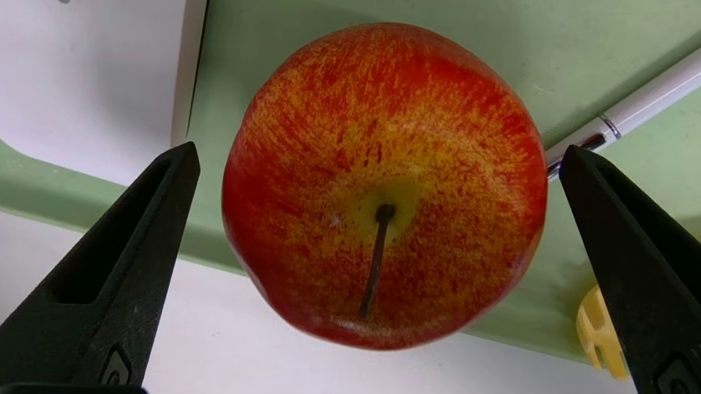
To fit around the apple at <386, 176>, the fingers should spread 2.7 inches.
